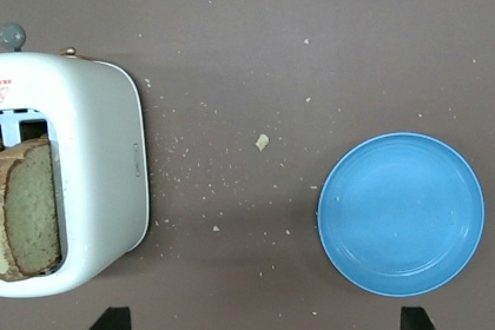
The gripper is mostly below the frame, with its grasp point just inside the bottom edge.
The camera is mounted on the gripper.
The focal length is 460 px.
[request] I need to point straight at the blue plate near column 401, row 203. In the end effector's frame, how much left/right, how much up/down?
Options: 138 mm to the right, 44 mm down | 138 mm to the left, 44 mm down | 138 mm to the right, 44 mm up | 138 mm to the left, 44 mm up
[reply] 138 mm to the right, 44 mm down
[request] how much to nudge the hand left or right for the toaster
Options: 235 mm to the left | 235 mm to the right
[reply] 235 mm to the left
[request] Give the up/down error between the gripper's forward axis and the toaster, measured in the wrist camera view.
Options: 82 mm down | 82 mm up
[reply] 82 mm up
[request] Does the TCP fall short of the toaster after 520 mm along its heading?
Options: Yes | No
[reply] No
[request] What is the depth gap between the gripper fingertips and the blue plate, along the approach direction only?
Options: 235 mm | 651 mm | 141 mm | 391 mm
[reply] 391 mm
